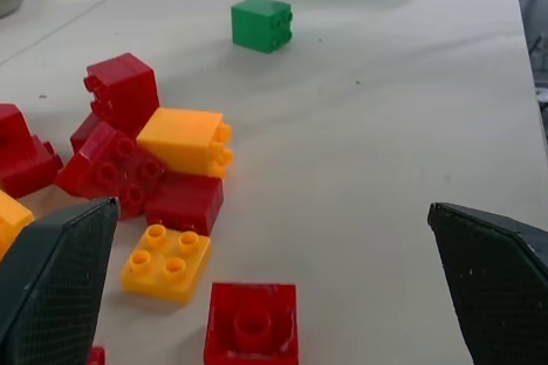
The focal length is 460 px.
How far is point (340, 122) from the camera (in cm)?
27.9
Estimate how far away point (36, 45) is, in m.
0.403
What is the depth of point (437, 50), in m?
0.349
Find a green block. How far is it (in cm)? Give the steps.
Pixel: (261, 21)
Endpoints: (232, 23), (289, 26)
Span in the image = √((289 - 232)² + (26 - 23)²) = 57 px
True span ≈ 4.5 cm
Distance = focal length · true span / span in the image = 460 · 4.5 / 57 = 36.3 cm
